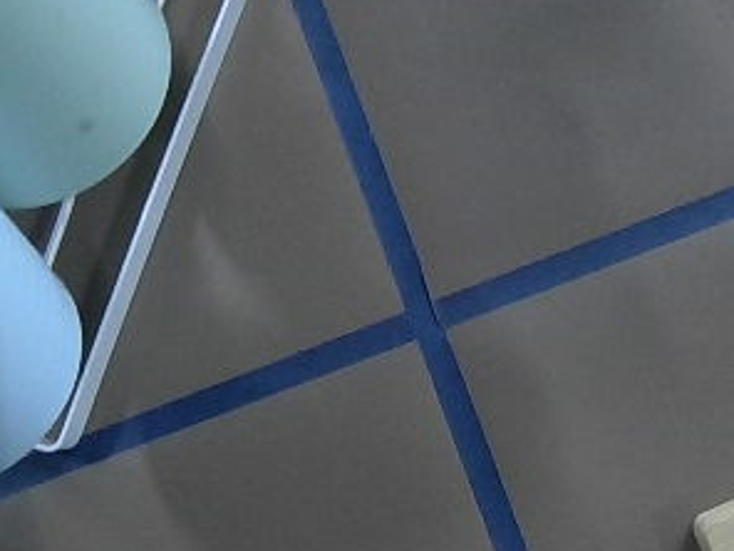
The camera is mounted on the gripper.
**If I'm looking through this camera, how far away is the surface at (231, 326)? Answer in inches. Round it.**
Estimated at 15 inches.

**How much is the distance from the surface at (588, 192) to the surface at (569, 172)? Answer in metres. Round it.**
Roughly 0.01 metres in a straight line.

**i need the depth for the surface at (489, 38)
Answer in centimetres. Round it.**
Close to 38 centimetres.

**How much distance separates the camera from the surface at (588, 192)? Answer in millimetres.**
Roughly 370 millimetres.

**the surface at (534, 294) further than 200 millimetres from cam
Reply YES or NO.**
YES

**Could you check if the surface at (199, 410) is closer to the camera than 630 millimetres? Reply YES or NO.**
YES

